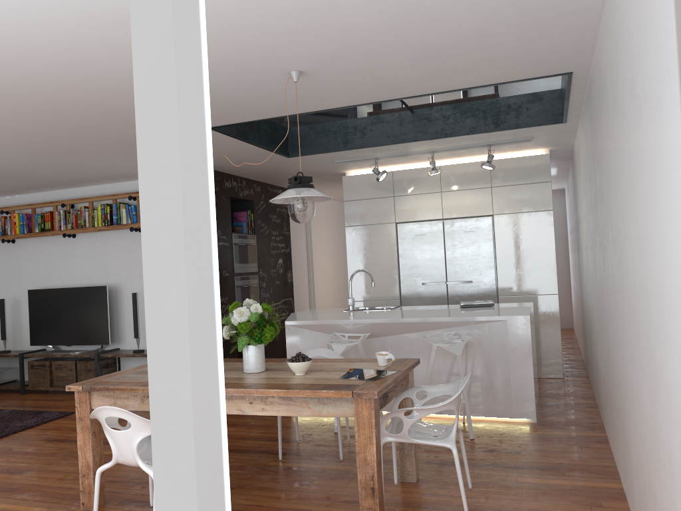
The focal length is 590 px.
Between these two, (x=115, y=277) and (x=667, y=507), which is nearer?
(x=667, y=507)

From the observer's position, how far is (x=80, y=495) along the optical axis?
3464 millimetres

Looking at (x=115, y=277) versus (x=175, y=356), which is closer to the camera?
(x=175, y=356)

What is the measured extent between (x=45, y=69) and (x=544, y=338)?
5357 mm

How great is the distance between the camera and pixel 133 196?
22.6ft

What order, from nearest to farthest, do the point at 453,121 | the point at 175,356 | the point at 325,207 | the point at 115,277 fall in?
1. the point at 175,356
2. the point at 453,121
3. the point at 115,277
4. the point at 325,207

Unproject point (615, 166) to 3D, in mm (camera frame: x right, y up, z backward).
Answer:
(1285, 415, -2755)

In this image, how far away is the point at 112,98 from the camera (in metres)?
3.80

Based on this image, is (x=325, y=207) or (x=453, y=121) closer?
(x=453, y=121)

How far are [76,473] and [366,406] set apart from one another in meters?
2.46

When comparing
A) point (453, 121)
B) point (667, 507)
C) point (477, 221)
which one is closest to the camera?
point (667, 507)

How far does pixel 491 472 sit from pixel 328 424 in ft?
5.63

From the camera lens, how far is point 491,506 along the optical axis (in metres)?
3.19

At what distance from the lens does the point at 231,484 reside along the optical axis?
3.73m

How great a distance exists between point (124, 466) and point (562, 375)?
4505 mm

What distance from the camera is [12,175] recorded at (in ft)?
20.6

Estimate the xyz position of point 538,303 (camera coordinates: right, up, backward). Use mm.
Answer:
(2165, -528, -6454)

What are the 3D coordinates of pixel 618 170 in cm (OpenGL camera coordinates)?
(125, 38, -267)

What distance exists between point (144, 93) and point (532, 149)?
6.03 meters

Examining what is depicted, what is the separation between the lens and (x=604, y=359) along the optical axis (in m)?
4.08

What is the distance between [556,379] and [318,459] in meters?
3.31

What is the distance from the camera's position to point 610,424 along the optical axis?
3924 mm

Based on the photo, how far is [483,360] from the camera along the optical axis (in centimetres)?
480
